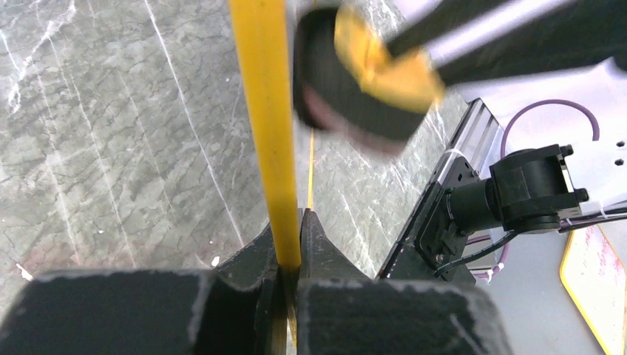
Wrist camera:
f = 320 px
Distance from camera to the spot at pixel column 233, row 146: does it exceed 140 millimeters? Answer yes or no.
Yes
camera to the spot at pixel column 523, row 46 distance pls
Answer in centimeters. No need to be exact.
Approximately 7 centimeters
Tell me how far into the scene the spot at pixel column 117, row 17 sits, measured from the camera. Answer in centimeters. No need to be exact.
Approximately 27 centimeters
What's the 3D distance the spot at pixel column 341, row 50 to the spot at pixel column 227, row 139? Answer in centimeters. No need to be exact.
Approximately 24 centimeters
